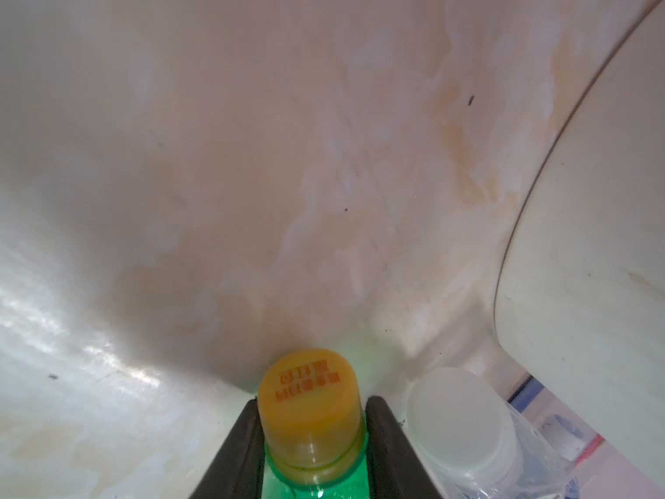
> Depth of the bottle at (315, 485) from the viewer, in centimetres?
Its depth is about 7.6 centimetres.
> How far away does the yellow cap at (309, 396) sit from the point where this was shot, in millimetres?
81 millimetres, roughly.
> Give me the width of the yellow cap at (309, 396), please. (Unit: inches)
Best guess: 1.1 inches.
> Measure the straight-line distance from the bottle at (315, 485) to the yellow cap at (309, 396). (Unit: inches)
Roughly 0.8 inches.
